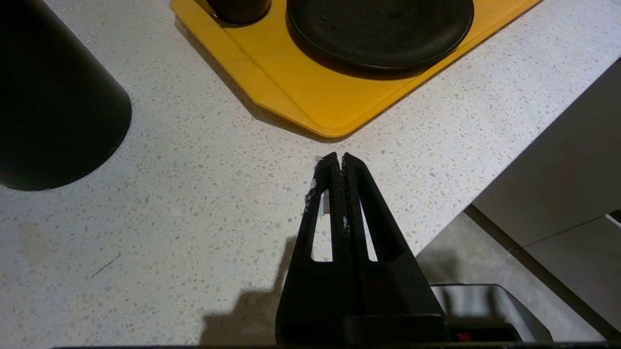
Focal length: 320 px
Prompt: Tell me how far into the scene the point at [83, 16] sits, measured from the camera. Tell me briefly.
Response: The z-distance from the camera to the point at [83, 16] is 0.369 metres.

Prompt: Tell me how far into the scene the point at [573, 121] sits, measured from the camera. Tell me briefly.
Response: The z-distance from the camera to the point at [573, 121] is 0.625 metres.

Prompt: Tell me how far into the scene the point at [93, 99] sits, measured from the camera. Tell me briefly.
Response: The z-distance from the camera to the point at [93, 99] is 0.263 metres.

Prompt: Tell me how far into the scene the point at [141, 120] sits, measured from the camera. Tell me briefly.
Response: The z-distance from the camera to the point at [141, 120] is 0.303 metres.

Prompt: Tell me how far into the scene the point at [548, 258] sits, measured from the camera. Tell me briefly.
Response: The z-distance from the camera to the point at [548, 258] is 0.915 metres.

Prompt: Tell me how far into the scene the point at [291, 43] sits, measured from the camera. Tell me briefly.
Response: The z-distance from the camera to the point at [291, 43] is 0.340 metres.

